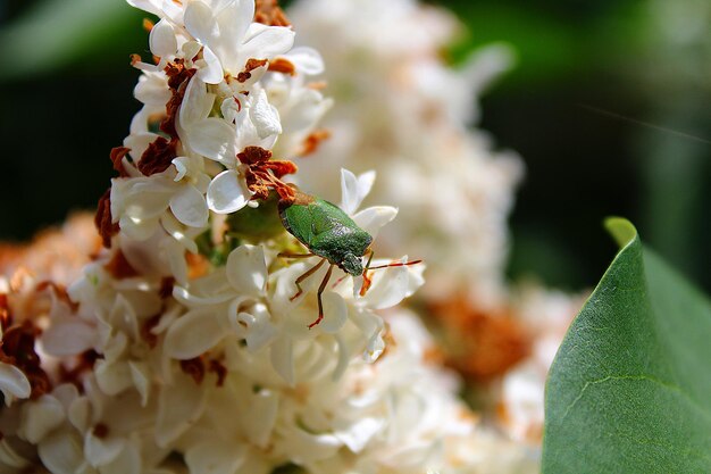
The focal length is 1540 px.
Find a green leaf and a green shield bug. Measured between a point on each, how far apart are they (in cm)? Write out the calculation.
Green leaf: at (632, 373), depth ≈ 17.6 cm
Green shield bug: at (327, 241), depth ≈ 17.1 cm
Offset in the image plane ≈ 3.8 cm
Depth offset = 17.6 − 17.1 = 0.5 cm
Straight-line distance = √(offset in the image plane² + depth offset²) = √(3.8² + 0.5²) = 3.8 cm
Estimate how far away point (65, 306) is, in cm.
18.9
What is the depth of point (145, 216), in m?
0.175
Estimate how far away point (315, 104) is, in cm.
18.8
